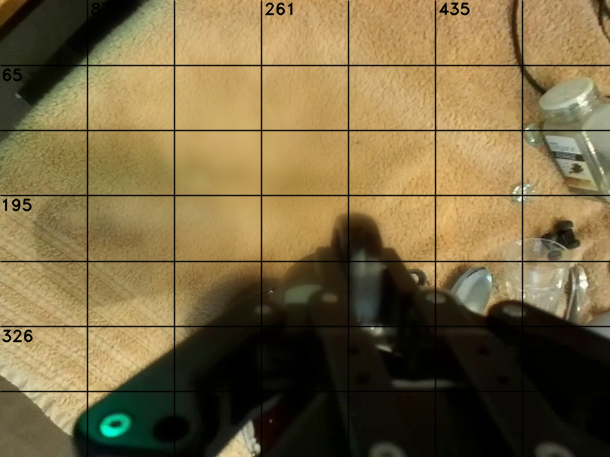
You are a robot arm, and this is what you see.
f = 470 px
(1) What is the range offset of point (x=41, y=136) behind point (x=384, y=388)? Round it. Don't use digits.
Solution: Twenty-one centimetres
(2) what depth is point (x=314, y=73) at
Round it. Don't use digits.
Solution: Thirty-four centimetres
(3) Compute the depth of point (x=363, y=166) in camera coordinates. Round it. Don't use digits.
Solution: Thirty-seven centimetres
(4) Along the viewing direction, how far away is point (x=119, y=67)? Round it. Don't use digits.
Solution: Thirty centimetres
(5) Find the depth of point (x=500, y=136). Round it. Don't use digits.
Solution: Thirty-nine centimetres
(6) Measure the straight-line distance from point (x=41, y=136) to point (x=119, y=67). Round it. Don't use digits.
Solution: Seven centimetres
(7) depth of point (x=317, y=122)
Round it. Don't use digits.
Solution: Thirty-five centimetres
